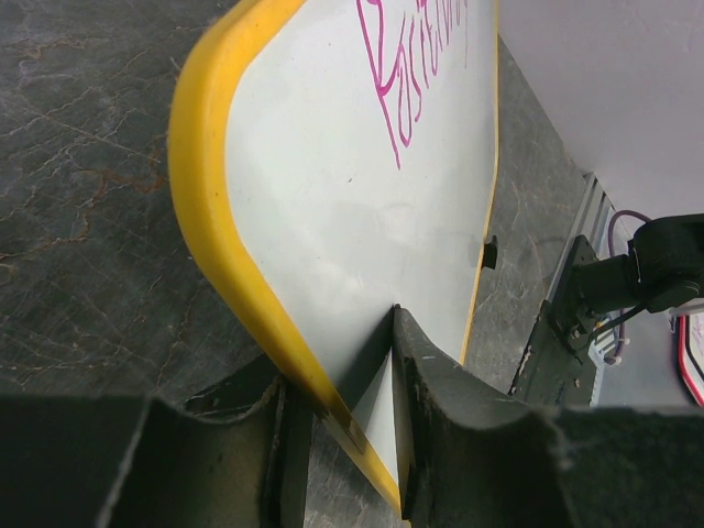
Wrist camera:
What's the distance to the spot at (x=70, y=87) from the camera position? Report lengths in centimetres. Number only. 22.0
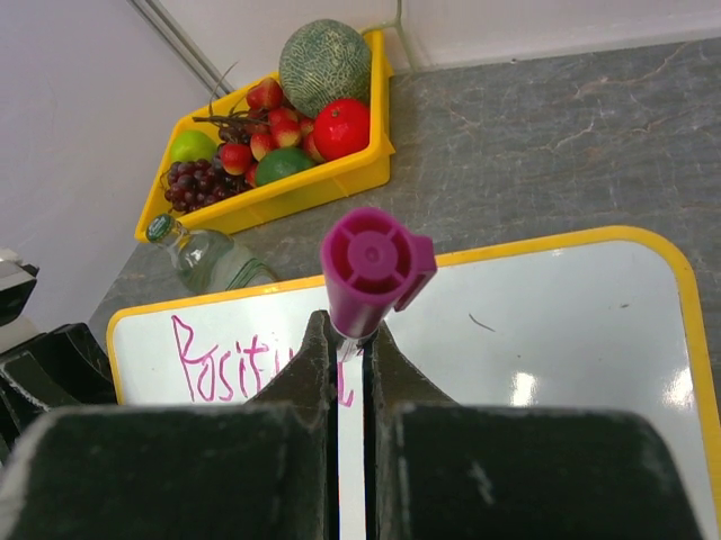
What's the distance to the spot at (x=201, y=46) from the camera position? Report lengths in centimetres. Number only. 77.4
